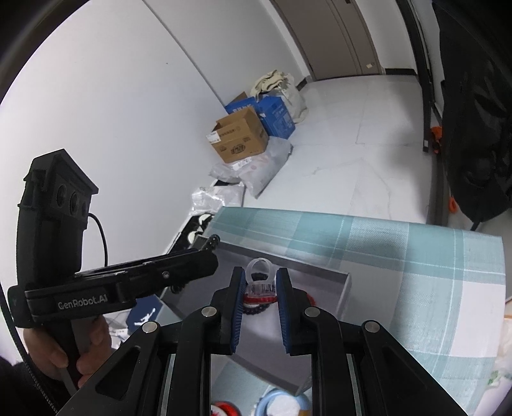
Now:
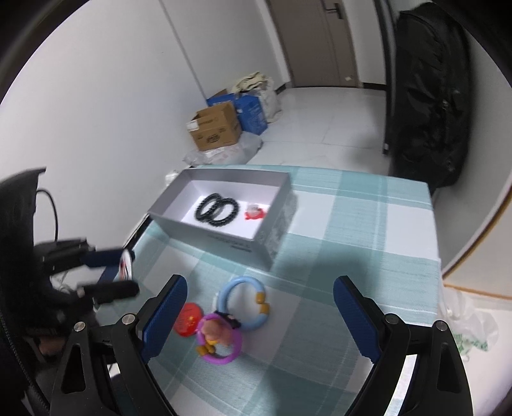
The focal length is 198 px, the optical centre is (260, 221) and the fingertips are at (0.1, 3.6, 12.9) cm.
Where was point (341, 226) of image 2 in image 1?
[410, 323]
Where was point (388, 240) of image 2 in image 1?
[455, 337]
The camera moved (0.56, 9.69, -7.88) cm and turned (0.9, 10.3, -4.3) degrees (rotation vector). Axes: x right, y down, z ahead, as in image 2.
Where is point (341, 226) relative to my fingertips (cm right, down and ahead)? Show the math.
In image 1: (410, 323)
Lens distortion: too large to triangulate
Estimated depth ≈ 22.0 cm
Right of the camera ≈ 9.5 cm
Down from the camera ≈ 0.5 cm
From the fingertips = (right, down, depth) - fingertips = (9.5, 0.5, 22.0) - (0.1, 3.6, 12.9) = (9.4, -3.1, 9.1) cm
Is that point where the fingertips would close? no
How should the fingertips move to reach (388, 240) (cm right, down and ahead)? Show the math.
In image 1: (455, 337)
Lens distortion: too large to triangulate
Estimated depth ≈ 18.8 cm
Right of the camera ≈ 14.3 cm
Down from the camera ≈ 2.0 cm
From the fingertips = (right, down, depth) - fingertips = (14.3, 2.0, 18.8) - (0.1, 3.6, 12.9) = (14.2, -1.6, 5.9) cm
Is that point where the fingertips would close? no
